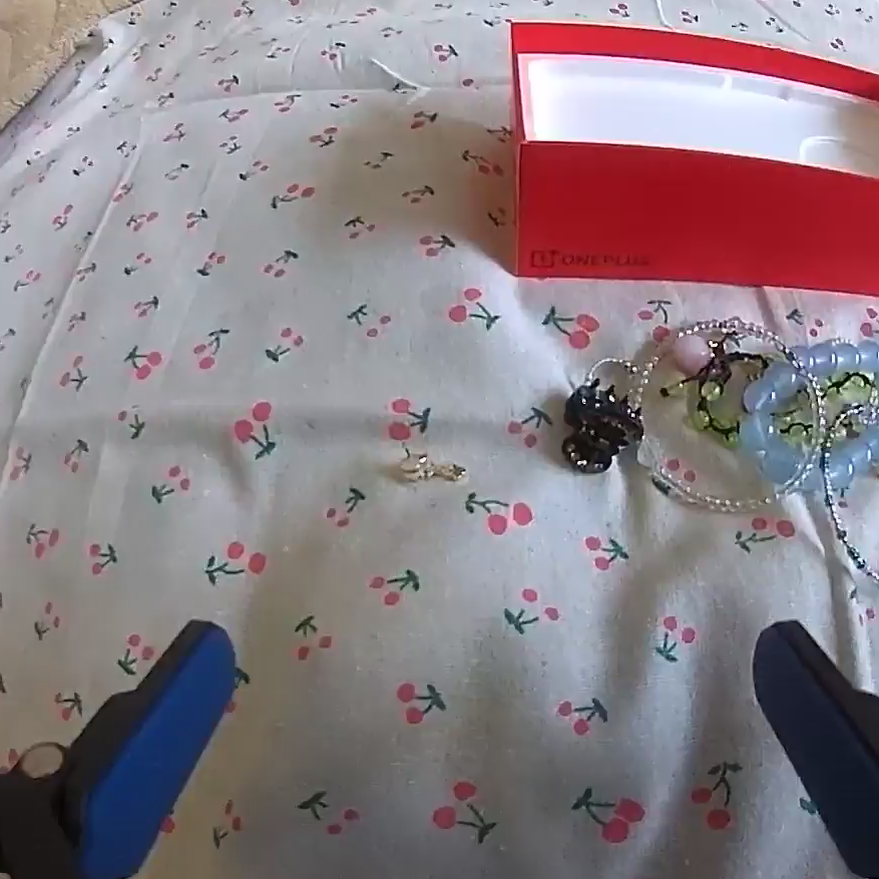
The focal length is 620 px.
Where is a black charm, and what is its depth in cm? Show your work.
Position in the image: (606, 422)
Edges: (569, 397), (619, 452)
Span in pixels = sqrt((619 - 569)**2 + (452 - 397)**2) = 74 px
True span ~ 2.2 cm
Distance = focal length * true span / span in pixels = 620 * 2.2 / 74 = 18.4 cm
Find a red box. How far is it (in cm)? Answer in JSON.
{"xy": [623, 204], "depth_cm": 17.9}
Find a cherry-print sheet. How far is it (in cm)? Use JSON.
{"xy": [495, 811], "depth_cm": 13.3}
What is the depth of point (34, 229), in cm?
25.0
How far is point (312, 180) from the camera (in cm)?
22.9
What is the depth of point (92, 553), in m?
0.167
